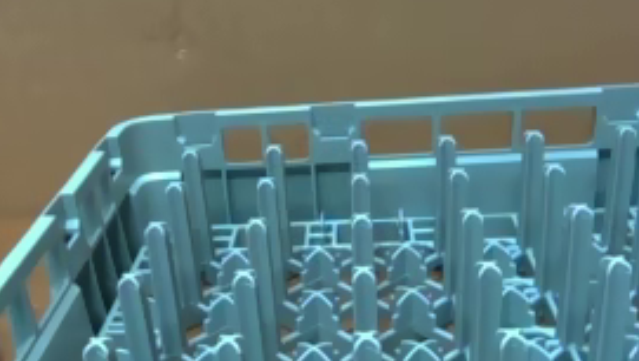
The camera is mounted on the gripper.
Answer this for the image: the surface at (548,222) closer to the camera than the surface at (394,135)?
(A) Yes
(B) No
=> A
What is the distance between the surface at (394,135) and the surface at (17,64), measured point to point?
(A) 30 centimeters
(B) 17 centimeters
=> A
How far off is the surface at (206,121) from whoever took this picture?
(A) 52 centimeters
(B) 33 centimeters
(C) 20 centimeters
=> A
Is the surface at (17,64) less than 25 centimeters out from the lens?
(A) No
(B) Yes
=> A
